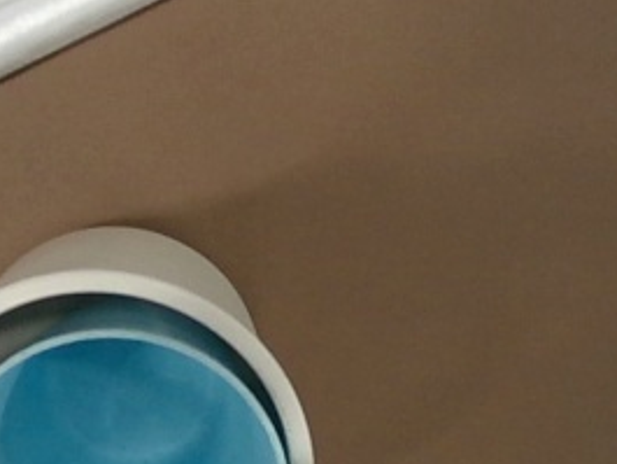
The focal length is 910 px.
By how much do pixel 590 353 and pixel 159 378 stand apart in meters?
0.13

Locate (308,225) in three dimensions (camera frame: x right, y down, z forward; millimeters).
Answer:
(-1, -2, 272)

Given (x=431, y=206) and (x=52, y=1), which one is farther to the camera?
(x=431, y=206)

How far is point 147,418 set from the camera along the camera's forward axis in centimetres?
26.9

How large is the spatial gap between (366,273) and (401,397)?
4.1 centimetres

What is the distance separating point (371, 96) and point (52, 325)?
4.85 inches

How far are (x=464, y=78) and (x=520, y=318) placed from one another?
0.248ft

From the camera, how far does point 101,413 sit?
266 mm

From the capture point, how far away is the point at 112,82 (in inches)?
10.11

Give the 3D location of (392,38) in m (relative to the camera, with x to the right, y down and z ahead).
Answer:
(0.024, -0.057, 0.266)

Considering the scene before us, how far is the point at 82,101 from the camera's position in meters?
0.26

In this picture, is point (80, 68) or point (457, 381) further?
point (457, 381)

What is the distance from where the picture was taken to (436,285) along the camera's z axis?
0.921ft

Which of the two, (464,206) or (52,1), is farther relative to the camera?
(464,206)

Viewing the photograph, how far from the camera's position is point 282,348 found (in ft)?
0.91

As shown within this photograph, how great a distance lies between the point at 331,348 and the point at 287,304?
0.064 feet

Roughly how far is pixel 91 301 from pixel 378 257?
108 mm

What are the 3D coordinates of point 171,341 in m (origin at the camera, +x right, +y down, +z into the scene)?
(-0.029, 0.023, 0.189)

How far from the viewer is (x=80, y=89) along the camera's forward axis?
0.26 meters

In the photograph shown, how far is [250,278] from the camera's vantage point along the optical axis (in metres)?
0.27

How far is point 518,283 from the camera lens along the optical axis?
0.28 meters
